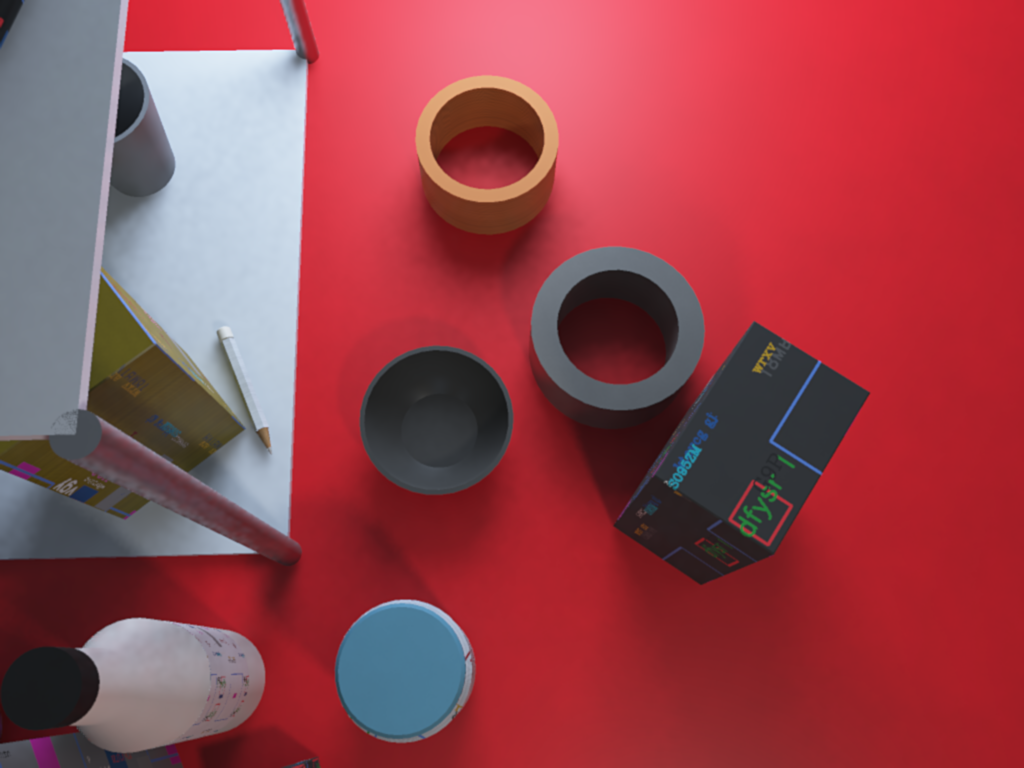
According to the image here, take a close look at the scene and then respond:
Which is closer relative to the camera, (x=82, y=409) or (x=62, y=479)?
(x=82, y=409)

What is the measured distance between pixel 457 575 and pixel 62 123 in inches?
14.28

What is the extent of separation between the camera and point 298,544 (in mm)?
602

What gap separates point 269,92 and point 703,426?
420 millimetres

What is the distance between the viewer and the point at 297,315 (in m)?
0.65

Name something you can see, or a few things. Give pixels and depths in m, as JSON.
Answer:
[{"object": "bottle", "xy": [138, 685], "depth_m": 0.413}, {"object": "bowl", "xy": [436, 420], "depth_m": 0.625}]

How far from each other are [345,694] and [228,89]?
0.44 m

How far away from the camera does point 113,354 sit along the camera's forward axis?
0.46 m

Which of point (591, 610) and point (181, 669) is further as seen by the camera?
point (591, 610)

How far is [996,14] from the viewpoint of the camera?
72.5 cm

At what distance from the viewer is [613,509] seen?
2.016 ft

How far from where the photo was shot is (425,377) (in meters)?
0.62

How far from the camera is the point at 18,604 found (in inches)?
23.33

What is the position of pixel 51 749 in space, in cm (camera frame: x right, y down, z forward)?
(-20.2, 16.0, 42.3)

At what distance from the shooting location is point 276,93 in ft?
2.27

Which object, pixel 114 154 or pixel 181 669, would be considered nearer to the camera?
pixel 181 669

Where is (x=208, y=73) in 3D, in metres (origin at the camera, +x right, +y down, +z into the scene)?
(-0.219, -0.224, 0.694)

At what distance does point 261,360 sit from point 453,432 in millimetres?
136
